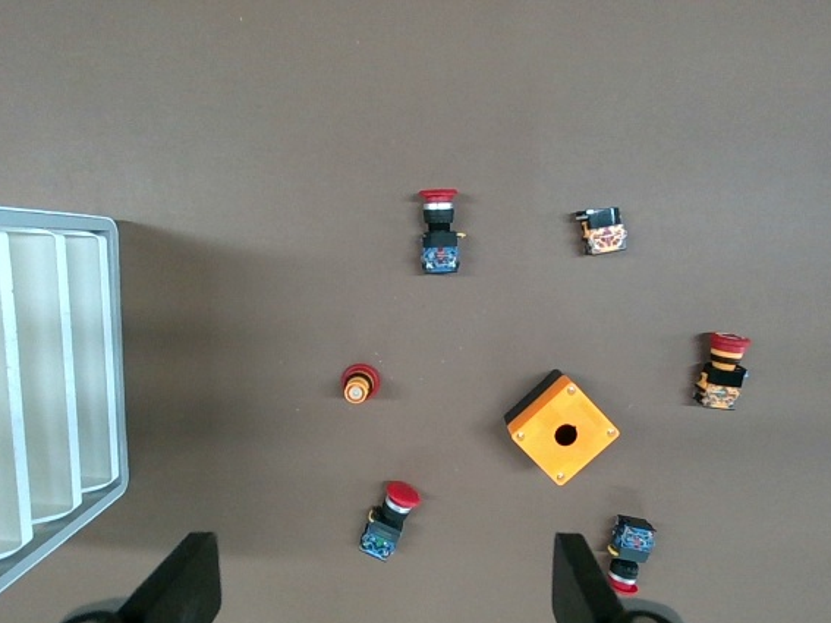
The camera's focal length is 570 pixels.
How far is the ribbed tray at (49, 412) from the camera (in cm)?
47.1
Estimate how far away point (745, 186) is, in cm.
55.7
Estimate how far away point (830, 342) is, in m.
0.588
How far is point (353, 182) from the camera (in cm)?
55.1
